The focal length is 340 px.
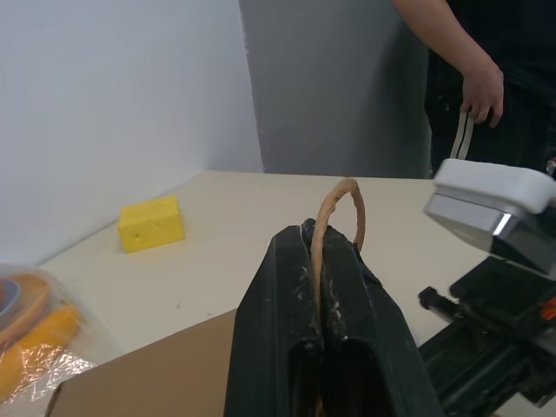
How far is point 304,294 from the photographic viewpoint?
64mm

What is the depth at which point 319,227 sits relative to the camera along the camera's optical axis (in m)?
0.078

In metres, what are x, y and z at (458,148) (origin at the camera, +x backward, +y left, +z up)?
(-0.897, -0.459, 0.156)

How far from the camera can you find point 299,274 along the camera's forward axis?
68mm

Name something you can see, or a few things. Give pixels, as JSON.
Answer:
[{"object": "handle", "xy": [341, 208]}]

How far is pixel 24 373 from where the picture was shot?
33.5cm

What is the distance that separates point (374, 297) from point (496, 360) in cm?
13.0

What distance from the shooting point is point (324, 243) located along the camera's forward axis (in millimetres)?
76

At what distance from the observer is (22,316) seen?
383mm

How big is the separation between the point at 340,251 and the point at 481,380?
0.126 m

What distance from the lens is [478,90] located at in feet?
2.728

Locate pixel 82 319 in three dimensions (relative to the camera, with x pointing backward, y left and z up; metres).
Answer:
(-0.432, 0.257, -0.143)

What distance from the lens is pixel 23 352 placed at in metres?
0.349
